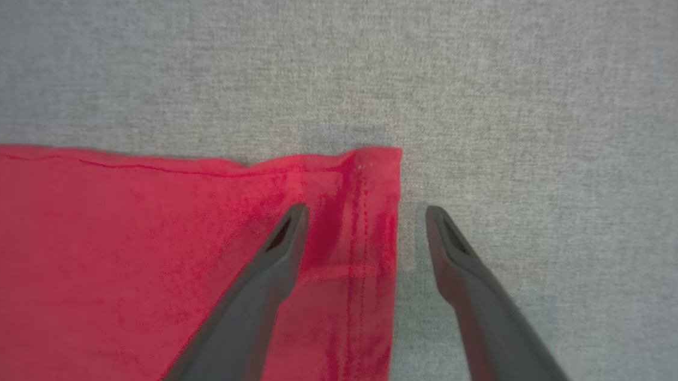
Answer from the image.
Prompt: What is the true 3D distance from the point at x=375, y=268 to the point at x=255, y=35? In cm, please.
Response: 10 centimetres

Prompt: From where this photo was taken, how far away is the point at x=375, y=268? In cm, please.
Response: 12 centimetres

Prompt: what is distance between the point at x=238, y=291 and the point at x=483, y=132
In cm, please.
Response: 10 centimetres

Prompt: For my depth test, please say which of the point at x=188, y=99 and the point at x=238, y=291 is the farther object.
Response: the point at x=188, y=99

